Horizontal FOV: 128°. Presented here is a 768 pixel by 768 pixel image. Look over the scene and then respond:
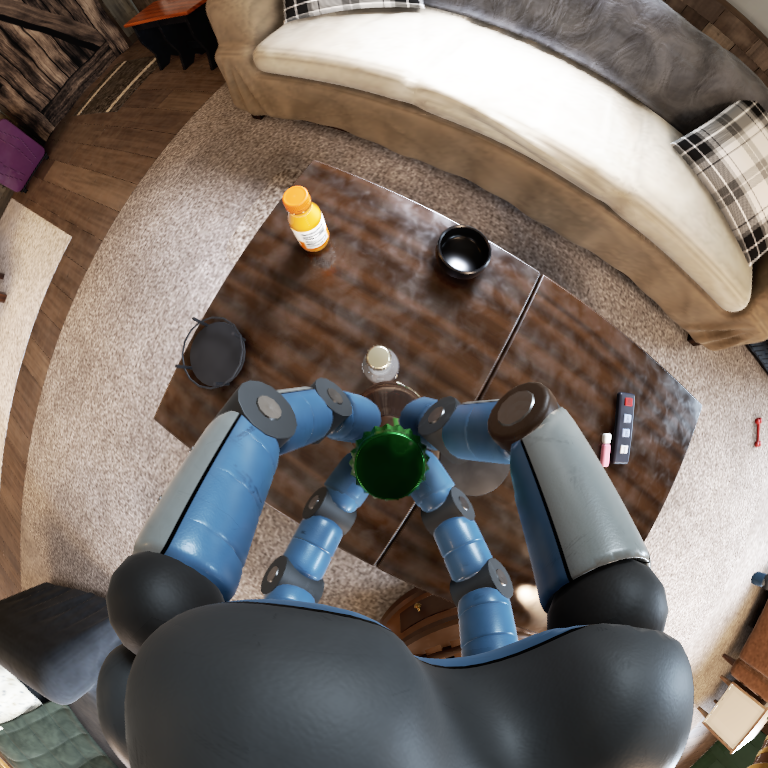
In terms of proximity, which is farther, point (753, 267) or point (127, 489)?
point (127, 489)

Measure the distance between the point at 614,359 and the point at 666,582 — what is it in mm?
1276

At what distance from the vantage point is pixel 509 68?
636 mm

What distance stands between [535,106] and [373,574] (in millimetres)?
1454

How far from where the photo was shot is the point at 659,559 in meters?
0.979

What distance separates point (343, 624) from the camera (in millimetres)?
30

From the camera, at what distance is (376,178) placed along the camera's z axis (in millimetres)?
1077

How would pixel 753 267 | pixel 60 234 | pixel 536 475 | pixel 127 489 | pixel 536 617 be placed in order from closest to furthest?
1. pixel 536 475
2. pixel 536 617
3. pixel 753 267
4. pixel 127 489
5. pixel 60 234

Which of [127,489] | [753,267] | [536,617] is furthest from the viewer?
[127,489]

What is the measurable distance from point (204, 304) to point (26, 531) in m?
1.746

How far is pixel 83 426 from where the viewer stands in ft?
3.453

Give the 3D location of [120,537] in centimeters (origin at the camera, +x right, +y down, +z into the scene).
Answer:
(-108.3, 63.1, 102.6)

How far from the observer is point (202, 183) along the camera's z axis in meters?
1.094

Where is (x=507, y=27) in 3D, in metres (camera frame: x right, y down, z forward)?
(0.394, -1.137, 0.621)

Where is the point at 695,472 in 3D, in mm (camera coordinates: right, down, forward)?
(1309, 372, 995)

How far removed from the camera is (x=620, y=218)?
0.745 meters

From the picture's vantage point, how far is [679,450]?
0.558 meters

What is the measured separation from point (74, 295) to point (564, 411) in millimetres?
1818

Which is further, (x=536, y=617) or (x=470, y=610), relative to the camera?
(x=536, y=617)

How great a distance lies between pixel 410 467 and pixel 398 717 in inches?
4.31

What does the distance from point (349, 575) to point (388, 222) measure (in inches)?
40.33

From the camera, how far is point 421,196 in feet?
3.509

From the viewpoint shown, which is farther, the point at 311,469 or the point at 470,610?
the point at 311,469
